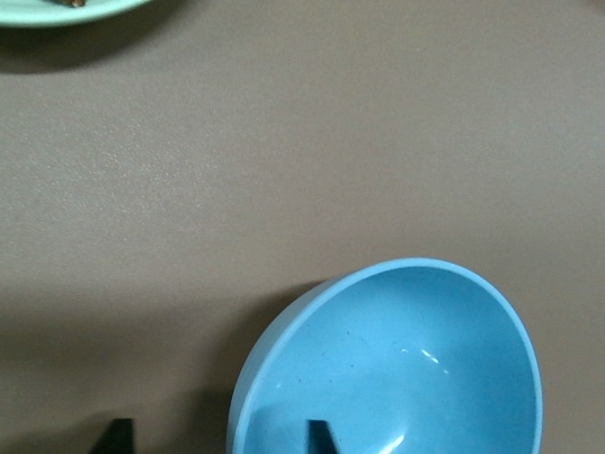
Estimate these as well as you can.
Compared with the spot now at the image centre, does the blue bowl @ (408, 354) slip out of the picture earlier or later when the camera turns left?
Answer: earlier
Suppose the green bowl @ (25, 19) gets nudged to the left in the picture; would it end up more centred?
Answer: no
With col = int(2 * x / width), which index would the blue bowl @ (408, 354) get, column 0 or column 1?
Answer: column 1
